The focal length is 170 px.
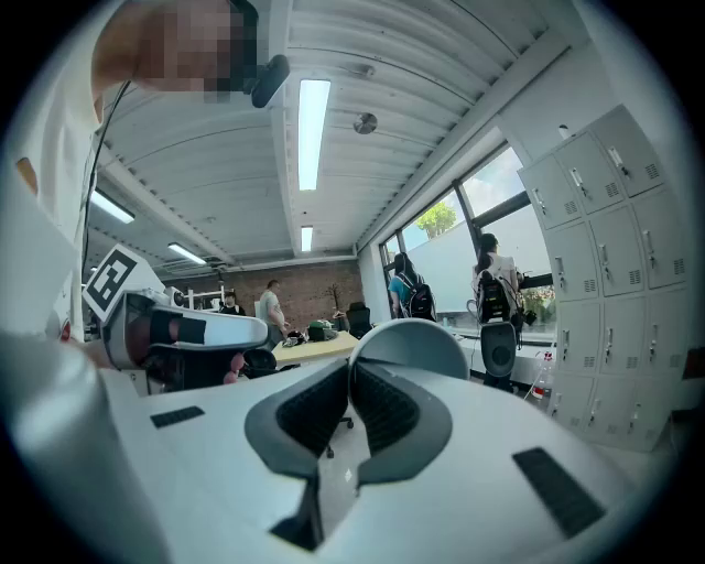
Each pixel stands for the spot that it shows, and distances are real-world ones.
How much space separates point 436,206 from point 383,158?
117.0 cm

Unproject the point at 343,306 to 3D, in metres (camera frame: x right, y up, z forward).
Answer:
(-0.266, -0.778, 4.696)

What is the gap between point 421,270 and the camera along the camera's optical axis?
116.96 inches

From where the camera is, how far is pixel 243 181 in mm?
1717

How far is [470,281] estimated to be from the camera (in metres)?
1.980

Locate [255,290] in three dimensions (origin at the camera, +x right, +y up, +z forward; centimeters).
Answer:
(-267.1, -29.3, 417.8)

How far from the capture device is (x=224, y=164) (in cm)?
137.5

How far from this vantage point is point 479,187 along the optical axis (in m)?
1.609

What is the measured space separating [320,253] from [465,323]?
3.852m

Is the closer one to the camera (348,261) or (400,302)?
(400,302)

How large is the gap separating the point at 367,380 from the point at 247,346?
0.342ft

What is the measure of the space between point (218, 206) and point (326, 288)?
10.726 feet

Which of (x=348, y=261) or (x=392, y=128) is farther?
(x=348, y=261)

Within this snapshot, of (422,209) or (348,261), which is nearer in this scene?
(422,209)

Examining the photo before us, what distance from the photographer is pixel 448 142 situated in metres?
1.434

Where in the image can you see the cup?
[411,340]

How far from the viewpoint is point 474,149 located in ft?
4.219

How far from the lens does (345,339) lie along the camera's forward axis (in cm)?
188.5
